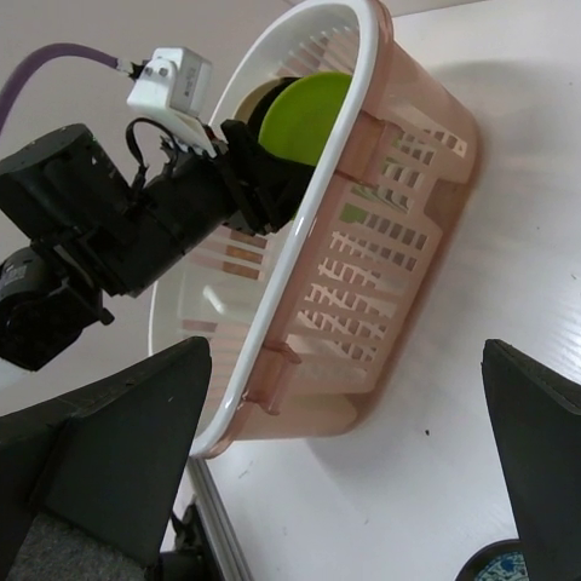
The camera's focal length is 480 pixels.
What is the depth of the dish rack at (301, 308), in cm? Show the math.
Physical size ≈ 33.4 cm
Edge pixels: (207, 455), (392, 38)
Size in the image = √((392 - 207)² + (455 - 38)²) = 456 px
Distance from the camera = focal length × physical size / size in the image = 480 × 33.4 / 456 = 35.2 cm
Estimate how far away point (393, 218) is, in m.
0.38
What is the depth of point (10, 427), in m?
0.08
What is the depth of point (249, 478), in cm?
61.4
